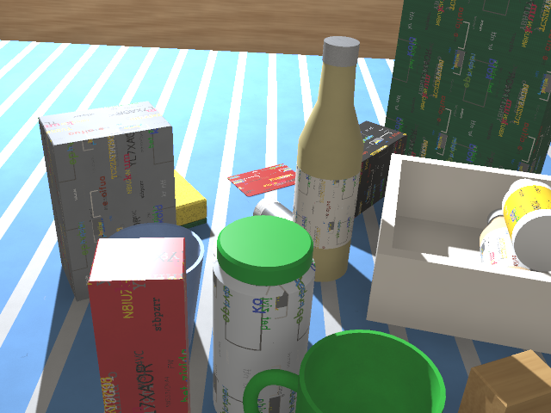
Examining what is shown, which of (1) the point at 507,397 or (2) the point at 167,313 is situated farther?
(1) the point at 507,397

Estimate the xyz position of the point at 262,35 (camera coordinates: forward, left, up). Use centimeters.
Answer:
(121.0, 2.6, 33.2)

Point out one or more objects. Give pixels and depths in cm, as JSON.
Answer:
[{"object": "bottle", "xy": [529, 222], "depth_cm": 52.3}, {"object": "box", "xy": [106, 178], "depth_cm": 52.5}]

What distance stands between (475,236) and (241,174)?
0.295 meters

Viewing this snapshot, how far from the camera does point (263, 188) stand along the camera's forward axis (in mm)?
767

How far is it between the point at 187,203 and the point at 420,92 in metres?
0.315

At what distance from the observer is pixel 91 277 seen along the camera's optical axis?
30.7 centimetres

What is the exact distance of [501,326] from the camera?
541 mm

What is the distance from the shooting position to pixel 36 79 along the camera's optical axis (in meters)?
1.044

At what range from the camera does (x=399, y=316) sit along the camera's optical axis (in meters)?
0.559

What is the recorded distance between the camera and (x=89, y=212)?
532mm

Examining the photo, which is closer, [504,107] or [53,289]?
[53,289]

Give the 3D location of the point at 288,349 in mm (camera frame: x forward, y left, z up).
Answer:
(414, -9, -95)

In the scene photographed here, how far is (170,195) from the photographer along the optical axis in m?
0.565

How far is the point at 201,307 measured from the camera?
573 mm

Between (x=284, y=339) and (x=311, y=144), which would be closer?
(x=284, y=339)

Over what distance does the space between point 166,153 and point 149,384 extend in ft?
0.807

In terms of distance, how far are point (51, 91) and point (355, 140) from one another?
639 mm
